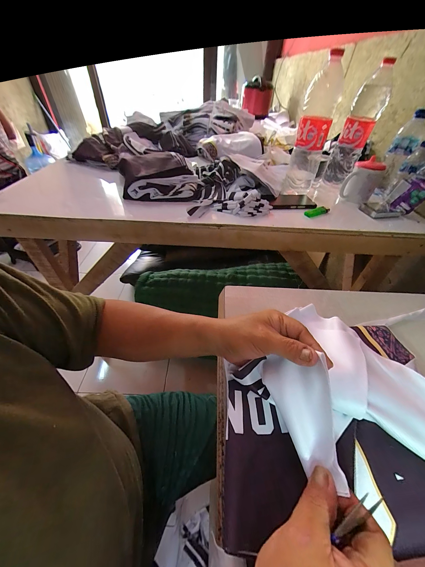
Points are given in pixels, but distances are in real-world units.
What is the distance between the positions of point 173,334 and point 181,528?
856mm

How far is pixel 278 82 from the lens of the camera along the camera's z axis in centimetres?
186.7

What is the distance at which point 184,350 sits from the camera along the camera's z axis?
0.31 meters

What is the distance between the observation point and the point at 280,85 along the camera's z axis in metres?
1.90

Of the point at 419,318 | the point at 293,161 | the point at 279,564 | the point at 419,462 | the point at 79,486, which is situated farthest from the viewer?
the point at 293,161

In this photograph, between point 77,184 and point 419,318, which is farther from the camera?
point 77,184

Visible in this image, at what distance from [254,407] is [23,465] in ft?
0.75

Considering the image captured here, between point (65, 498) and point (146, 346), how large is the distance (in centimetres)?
16.3

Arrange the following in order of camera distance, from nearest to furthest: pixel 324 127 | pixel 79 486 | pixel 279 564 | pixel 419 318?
pixel 279 564
pixel 79 486
pixel 419 318
pixel 324 127

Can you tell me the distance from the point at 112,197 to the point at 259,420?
0.95 m

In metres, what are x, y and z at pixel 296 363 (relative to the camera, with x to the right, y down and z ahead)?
(0.094, 0.090, 0.236)

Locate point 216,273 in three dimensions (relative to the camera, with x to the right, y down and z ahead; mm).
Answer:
(18, -51, 1078)

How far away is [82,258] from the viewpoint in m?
1.87

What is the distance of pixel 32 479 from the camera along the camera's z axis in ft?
0.59

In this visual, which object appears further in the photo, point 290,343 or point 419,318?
point 419,318

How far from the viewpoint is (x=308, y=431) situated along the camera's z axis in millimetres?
218

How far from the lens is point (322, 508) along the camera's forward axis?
0.17 metres

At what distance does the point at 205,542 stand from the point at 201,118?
175.1cm

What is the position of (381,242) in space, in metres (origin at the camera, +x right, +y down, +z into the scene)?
(0.458, -0.111, 0.569)

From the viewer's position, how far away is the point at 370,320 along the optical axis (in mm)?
416

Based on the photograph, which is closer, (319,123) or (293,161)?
(319,123)

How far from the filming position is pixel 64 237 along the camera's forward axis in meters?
0.57

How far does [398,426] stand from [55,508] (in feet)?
1.19
